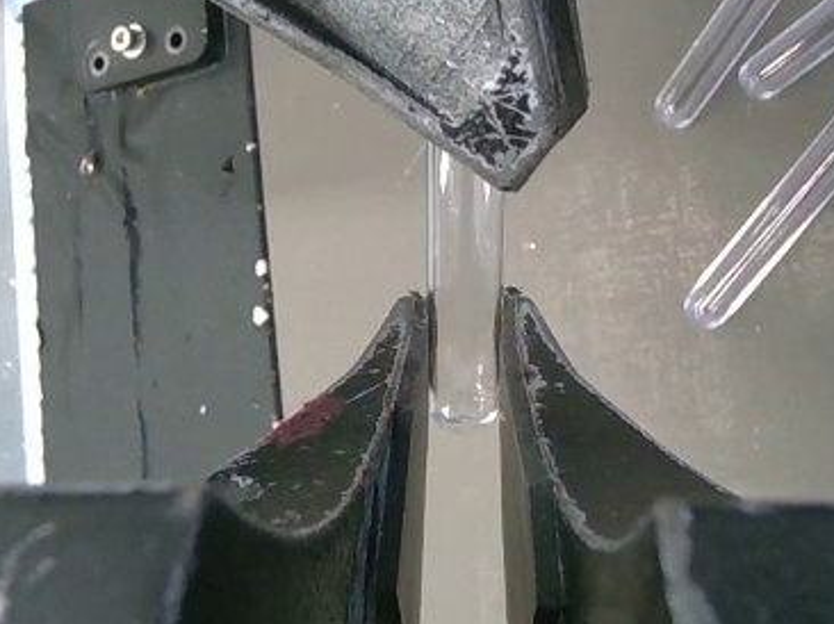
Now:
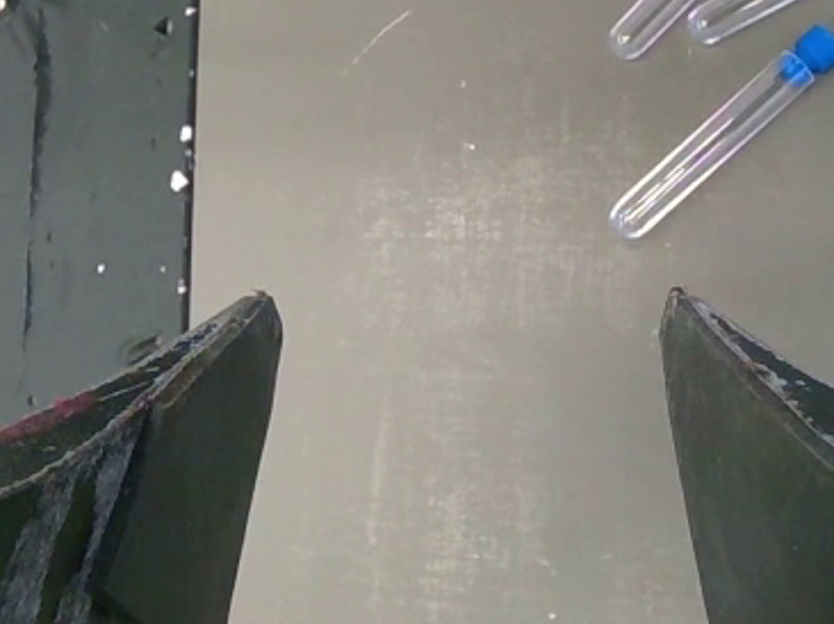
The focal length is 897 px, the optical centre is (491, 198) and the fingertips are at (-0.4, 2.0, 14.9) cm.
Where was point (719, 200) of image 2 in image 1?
[810, 272]
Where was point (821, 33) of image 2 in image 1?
out of view
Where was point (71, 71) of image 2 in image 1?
[155, 221]
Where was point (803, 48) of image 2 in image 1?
out of view
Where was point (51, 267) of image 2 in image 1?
[159, 413]
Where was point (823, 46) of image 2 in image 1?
out of view
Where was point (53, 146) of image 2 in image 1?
[148, 295]
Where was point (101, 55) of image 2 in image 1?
[179, 202]
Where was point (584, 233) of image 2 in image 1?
[663, 326]
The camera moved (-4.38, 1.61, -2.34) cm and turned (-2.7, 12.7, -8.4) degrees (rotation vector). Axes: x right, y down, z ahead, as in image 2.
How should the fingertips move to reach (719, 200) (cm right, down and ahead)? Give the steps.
In image 1: (810, 272)
Lens distortion: small
With the camera's turn undone = (810, 272) rotated by (2.7, -12.7, 8.4) degrees = (589, 256)
Shift in x = 589 − 719 = -130 px
Pixels from centre = 589 − 491 = 98 px
Depth = (focal length × move right − pixels from centre × move ahead) ÷ shift = (897 × (-4.38) − 98 × (-2.34)) ÷ (-130) = (-3928.86 − (-229.32)) ÷ (-130) = -3699.54 ÷ (-130) = 28.5 cm
Right of the camera = (x − centre x) × depth ÷ focal length = (719 − 491) × 28.5 ÷ 897 = 7.2 cm
Down from the camera = (y − centre y) × depth ÷ focal length = (200 − 198) × 28.5 ÷ 897 = 0.1 cm
Offset = (right, down, depth) − fingertips = (7.2, 0.1, 28.5) − (-0.4, 2.0, 14.9) = (7.6, -1.9, 13.6) cm
Between the fingers? no
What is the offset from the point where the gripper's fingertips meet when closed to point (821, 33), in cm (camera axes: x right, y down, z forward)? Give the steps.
In image 1: out of view, so can't triangulate
Estimated depth ≈ 27.0 cm
Right of the camera = (x − centre x) × depth ÷ focal length = (821 − 491) × 27.0 ÷ 897 = 9.9 cm
Down from the camera = (y − centre y) × depth ÷ focal length = (33 − 198) × 27.0 ÷ 897 = -5.0 cm
Offset = (right, down, depth) − fingertips = (9.9, -5.0, 27.0) − (-0.4, 2.0, 14.9) = (10.3, -7.0, 12.1) cm
Between the fingers? no
